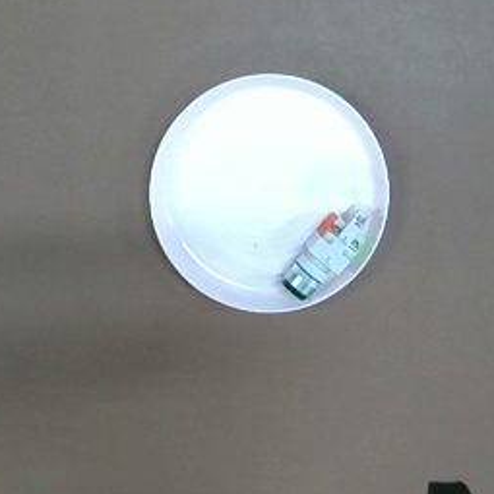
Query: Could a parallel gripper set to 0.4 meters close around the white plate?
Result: Yes.
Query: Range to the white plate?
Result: ~0.591 meters.
